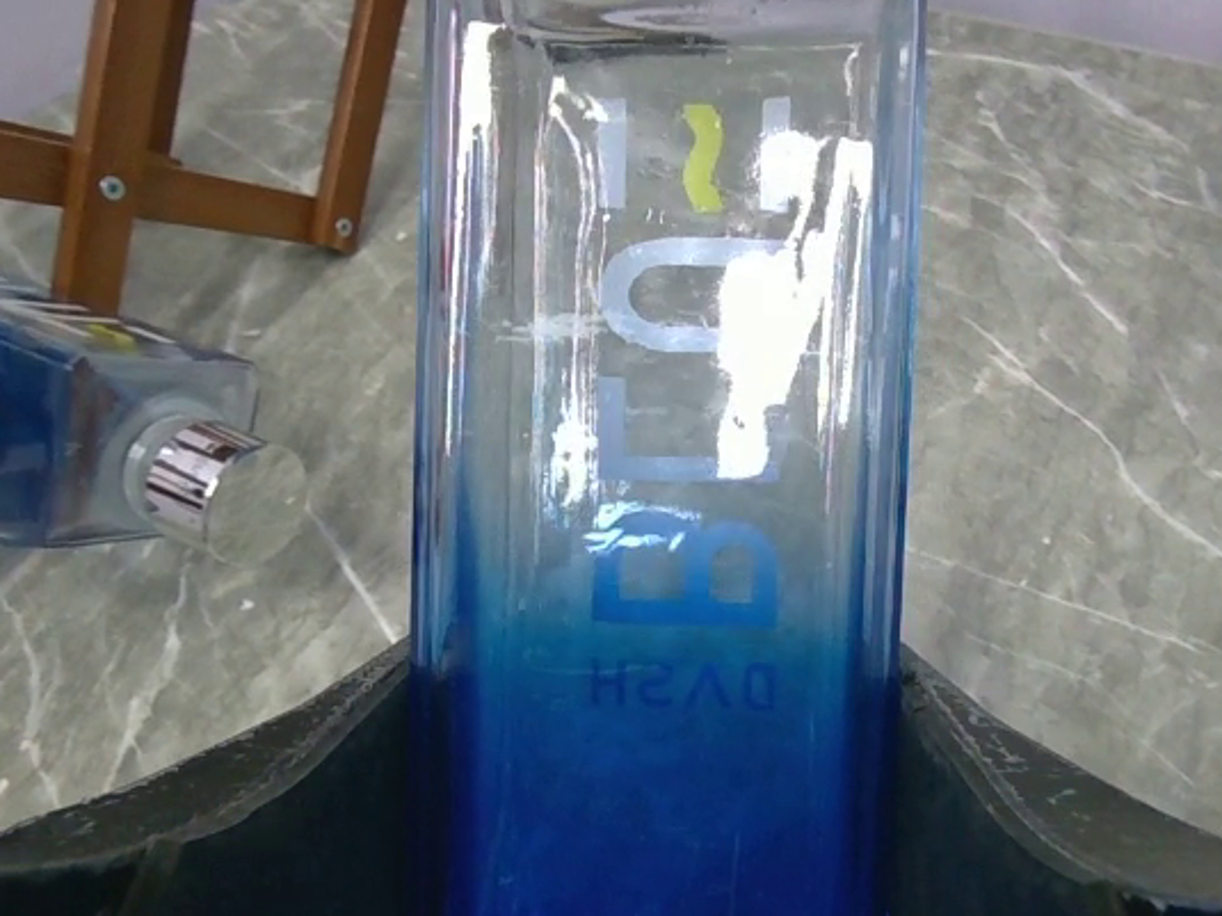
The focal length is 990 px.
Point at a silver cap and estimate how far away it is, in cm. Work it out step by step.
Position in the image: (220, 478)
Edge pixels: (203, 547), (246, 434)
Span in the image = sqrt((246 - 203)^2 + (547 - 434)^2) = 121 px
Real span: about 3.0 cm
Depth = focal length * real span / span in the image = 990 * 3.0 / 121 = 24.5 cm
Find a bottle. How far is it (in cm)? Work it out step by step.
Position in the image: (663, 311)
Edge pixels: (414, 527), (900, 540)
Span in the image = sqrt((900 - 414)^2 + (540 - 527)^2) = 486 px
Real span: about 5.9 cm
Depth = focal length * real span / span in the image = 990 * 5.9 / 486 = 12.0 cm
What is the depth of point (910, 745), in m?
0.108
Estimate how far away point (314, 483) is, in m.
0.353
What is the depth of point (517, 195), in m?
0.117
